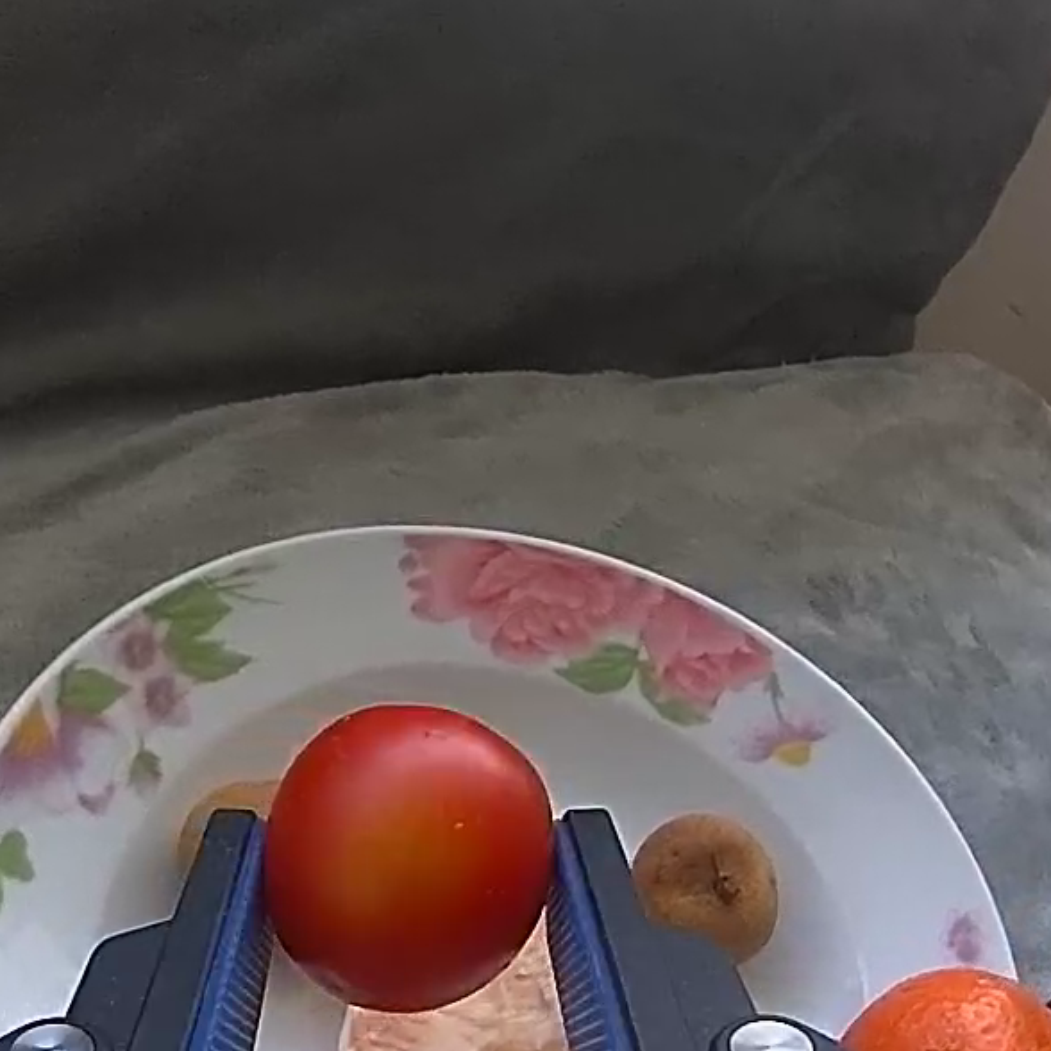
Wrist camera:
The red tomato at pixel (x=406, y=858) stays put; to reach it, must the flowered plate at pixel (x=862, y=801) move farther from the camera or closer to it? Format: JSON -> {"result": "closer"}
Does the red tomato at pixel (x=406, y=858) come in narrower than 0.05 m? Format: JSON -> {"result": true}
From the camera's view, does the red tomato at pixel (x=406, y=858) sit to the right or to the left of the small brown fruit at pixel (x=705, y=882)? Format: JSON -> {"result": "left"}
